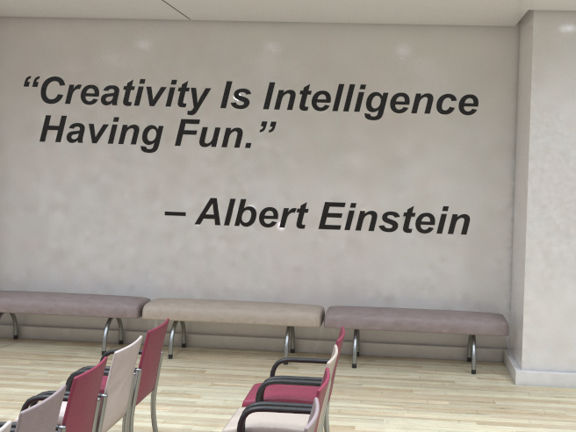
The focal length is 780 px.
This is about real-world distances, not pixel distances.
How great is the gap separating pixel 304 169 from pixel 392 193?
972 mm

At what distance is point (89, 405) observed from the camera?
4333mm

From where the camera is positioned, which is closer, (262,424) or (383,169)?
(262,424)

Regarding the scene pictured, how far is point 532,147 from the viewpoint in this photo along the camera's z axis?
713cm

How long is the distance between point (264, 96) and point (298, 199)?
117cm

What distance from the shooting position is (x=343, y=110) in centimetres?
821

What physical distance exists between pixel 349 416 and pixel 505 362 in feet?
7.89

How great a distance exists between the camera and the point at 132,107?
28.0ft

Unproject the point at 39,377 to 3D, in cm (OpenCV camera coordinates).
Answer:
(-224, 145, 731)

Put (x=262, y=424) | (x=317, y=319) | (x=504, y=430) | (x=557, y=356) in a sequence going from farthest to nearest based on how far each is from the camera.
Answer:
(x=317, y=319)
(x=557, y=356)
(x=504, y=430)
(x=262, y=424)

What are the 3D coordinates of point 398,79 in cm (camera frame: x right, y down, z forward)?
(116, -144, 811)

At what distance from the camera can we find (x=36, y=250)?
346 inches

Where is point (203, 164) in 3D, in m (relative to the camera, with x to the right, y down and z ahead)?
(-0.91, -0.56, 8.46)

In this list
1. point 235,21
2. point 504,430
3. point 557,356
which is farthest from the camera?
point 235,21

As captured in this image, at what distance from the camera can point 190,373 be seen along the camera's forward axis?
7491 millimetres

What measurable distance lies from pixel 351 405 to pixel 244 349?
6.94 ft

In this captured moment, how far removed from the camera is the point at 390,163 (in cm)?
818

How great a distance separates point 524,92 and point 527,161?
29.3 inches

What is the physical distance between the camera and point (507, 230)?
26.4ft

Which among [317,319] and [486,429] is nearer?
[486,429]

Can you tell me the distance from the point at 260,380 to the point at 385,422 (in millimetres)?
1525

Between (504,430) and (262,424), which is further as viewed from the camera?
(504,430)

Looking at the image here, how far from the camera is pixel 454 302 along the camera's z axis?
322 inches
